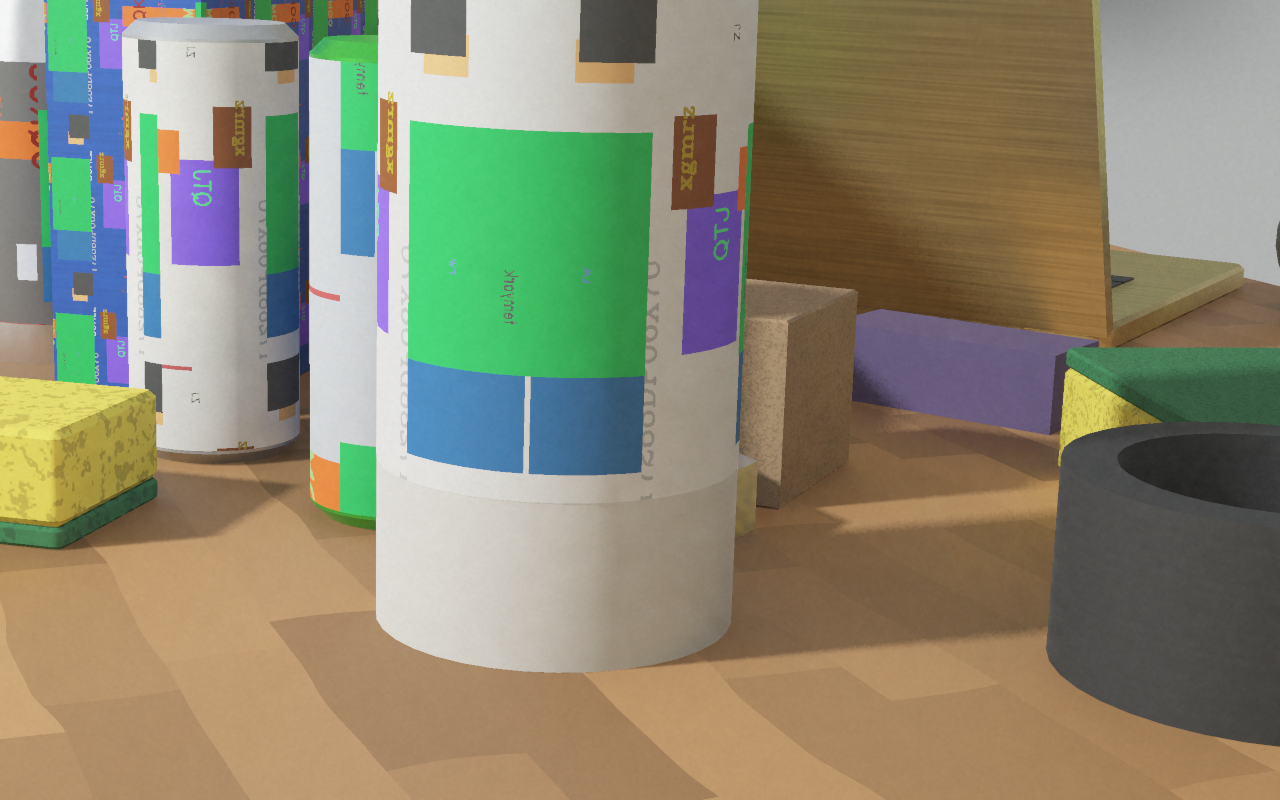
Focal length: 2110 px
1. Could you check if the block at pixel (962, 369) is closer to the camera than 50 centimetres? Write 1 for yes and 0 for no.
0
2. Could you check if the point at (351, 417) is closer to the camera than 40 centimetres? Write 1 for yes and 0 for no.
0
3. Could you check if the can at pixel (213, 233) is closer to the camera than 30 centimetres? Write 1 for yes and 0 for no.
0
